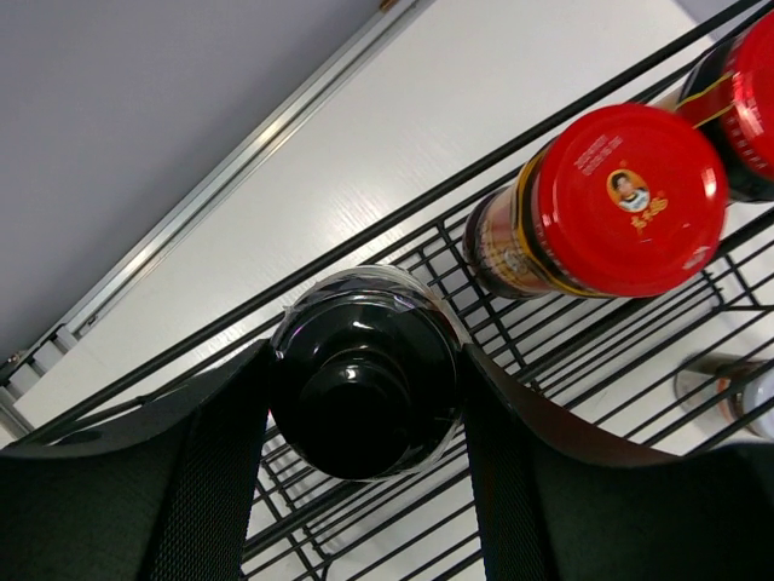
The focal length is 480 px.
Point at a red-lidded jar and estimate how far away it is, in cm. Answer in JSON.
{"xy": [613, 212], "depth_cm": 15.4}
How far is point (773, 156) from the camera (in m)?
0.159
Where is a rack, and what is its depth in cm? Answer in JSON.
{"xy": [606, 357], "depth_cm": 43.0}
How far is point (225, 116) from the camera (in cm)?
41.8
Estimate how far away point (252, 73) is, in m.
0.401
